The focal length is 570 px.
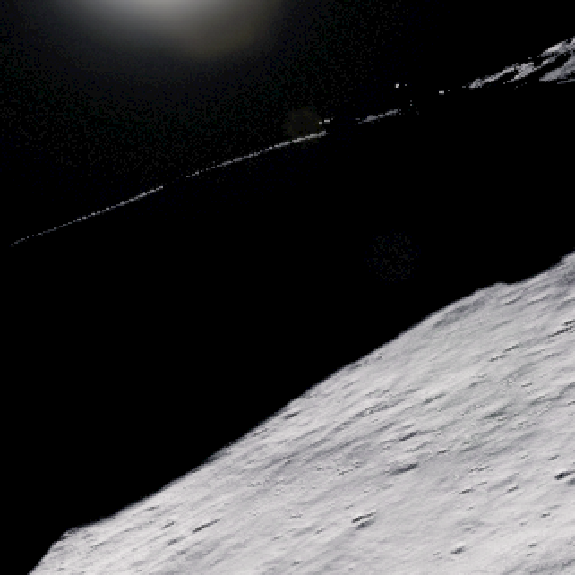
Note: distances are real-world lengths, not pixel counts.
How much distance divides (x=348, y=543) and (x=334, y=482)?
15.8ft

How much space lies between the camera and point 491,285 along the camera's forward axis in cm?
3895

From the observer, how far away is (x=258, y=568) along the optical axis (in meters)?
20.0

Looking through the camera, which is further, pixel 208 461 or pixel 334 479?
pixel 208 461

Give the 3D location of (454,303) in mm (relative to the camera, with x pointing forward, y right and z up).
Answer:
(39092, 11558, -887)

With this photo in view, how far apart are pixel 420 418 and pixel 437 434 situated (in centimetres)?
248

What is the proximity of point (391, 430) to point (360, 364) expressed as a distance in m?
11.6

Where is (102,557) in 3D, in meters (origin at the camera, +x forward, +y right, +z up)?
(30.14, -8.20, -11.97)

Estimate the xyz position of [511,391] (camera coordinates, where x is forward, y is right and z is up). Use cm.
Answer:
(2283, 889, -391)

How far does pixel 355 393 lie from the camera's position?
32.7 meters

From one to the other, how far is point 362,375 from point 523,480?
1821 cm

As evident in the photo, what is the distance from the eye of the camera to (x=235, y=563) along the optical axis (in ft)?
69.9

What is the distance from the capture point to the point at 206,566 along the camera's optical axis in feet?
73.1

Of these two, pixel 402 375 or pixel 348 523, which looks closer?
pixel 348 523

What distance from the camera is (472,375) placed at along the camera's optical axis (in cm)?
2651

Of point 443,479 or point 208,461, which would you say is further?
point 208,461

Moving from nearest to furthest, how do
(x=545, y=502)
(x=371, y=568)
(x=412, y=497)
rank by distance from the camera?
(x=545, y=502)
(x=371, y=568)
(x=412, y=497)

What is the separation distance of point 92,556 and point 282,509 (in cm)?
1247

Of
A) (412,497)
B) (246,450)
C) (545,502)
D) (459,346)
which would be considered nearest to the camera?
(545,502)

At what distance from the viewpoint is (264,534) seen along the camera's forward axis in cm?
2225

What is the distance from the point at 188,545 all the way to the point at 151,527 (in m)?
5.89

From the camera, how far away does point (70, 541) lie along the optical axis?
3435 centimetres

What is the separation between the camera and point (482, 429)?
69.0 feet
